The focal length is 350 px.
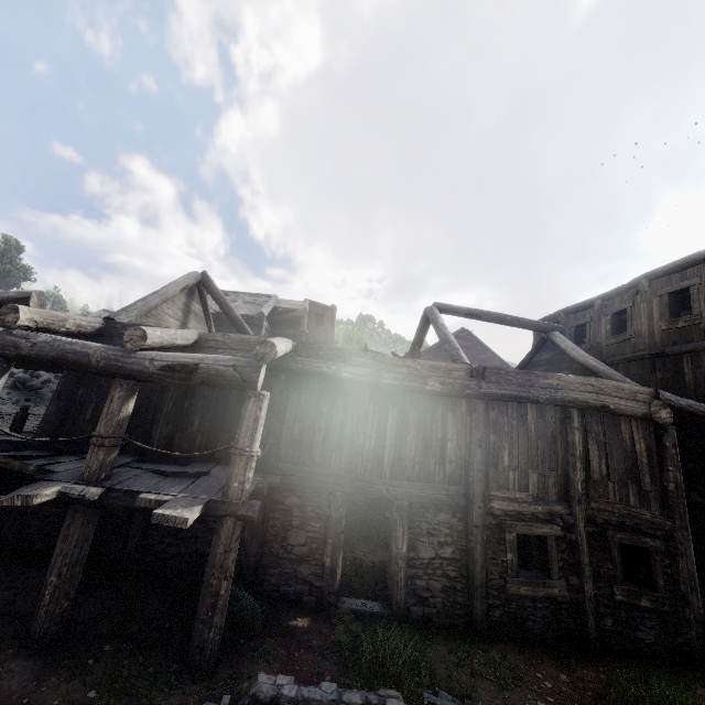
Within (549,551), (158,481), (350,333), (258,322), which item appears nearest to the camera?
(158,481)

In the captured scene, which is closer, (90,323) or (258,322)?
(90,323)

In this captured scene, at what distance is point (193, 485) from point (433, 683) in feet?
16.8

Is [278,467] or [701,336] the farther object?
[701,336]

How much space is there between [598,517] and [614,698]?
3236 mm

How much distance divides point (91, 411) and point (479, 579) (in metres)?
9.35

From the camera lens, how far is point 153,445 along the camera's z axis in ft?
25.4

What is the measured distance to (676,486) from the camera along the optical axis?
8.31 metres

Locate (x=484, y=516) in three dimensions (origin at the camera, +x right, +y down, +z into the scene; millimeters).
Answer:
(2960, 3678, 7926)

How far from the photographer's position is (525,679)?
20.3ft

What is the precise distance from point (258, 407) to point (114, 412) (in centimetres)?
236

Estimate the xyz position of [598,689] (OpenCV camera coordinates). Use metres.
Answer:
(4.31, 5.89, 6.17)

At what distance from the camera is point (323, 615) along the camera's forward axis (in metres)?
7.03

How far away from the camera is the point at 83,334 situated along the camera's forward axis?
25.7 feet

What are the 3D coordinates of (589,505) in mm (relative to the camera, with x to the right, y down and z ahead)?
(5524, 3550, 8203)

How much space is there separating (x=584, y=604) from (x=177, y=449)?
9.55 meters

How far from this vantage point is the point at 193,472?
6586mm

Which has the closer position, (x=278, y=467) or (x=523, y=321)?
(x=278, y=467)

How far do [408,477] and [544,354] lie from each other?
8959mm

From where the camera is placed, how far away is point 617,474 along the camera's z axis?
8375mm

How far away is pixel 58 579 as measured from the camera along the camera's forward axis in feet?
17.4

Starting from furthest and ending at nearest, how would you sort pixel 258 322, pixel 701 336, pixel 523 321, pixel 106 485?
pixel 258 322 → pixel 523 321 → pixel 701 336 → pixel 106 485

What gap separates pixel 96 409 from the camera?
7.99 m
